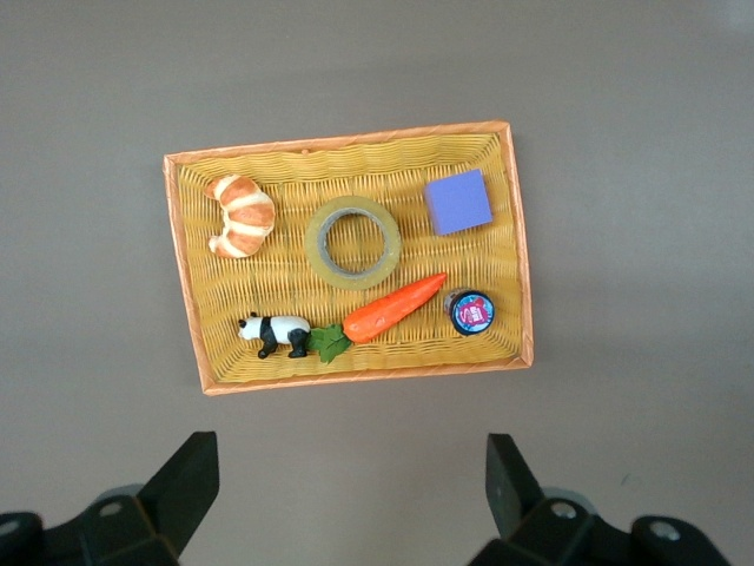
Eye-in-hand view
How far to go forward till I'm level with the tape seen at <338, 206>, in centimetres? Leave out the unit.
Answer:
37.5
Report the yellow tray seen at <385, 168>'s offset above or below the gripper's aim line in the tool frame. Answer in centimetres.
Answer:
17.4 up
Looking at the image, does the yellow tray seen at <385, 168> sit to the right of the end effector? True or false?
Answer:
true
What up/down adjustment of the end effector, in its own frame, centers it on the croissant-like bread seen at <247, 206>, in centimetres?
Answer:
12.4 up
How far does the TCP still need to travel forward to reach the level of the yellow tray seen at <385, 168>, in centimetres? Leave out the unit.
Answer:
41.3
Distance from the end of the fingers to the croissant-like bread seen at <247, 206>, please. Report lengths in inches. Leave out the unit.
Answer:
16.6
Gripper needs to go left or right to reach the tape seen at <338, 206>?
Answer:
left
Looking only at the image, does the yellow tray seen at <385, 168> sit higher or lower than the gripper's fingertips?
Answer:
higher
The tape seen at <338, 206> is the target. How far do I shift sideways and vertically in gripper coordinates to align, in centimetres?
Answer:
3.9 left and 12.3 up
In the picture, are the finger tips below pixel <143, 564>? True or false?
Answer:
false
